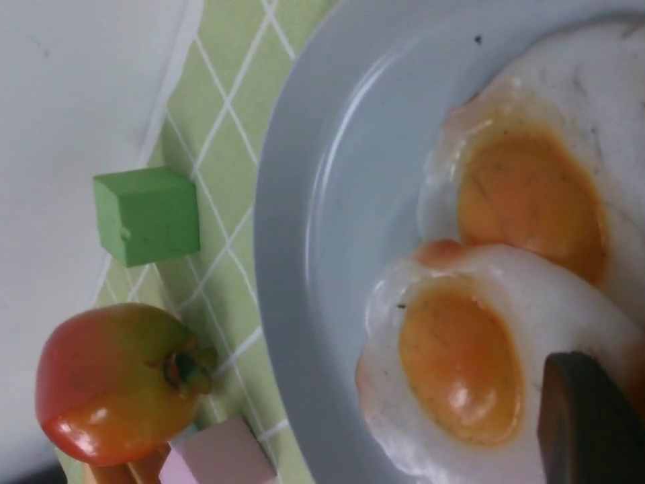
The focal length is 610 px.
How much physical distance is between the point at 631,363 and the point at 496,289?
3.1 centimetres

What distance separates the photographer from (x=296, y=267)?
0.21 meters

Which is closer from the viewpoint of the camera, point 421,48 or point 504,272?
point 504,272

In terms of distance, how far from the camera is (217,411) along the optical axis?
1.070ft

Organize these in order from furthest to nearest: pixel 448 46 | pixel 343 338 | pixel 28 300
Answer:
pixel 28 300 → pixel 343 338 → pixel 448 46

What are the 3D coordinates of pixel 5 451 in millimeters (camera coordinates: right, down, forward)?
(-406, 270, 821)

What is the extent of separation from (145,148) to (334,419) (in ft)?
0.60

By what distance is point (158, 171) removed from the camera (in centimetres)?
29.1

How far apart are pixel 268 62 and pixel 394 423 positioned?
12.7 centimetres

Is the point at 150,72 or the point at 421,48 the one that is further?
the point at 150,72

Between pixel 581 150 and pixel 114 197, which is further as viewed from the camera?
pixel 114 197

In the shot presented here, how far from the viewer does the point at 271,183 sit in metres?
0.19

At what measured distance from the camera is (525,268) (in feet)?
0.39

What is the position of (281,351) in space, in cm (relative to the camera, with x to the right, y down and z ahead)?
(-1.4, 3.8, 21.1)

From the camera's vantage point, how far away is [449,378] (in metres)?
0.14

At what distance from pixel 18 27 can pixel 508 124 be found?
188 mm

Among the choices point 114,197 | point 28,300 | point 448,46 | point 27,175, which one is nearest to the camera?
point 448,46

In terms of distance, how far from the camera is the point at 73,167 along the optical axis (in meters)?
0.32

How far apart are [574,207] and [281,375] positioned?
0.13m

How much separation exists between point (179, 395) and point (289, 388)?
0.341 ft

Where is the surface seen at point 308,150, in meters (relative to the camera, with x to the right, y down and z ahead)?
(-0.004, -0.028, 0.185)

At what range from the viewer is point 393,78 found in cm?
15.8

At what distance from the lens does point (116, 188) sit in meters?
0.27
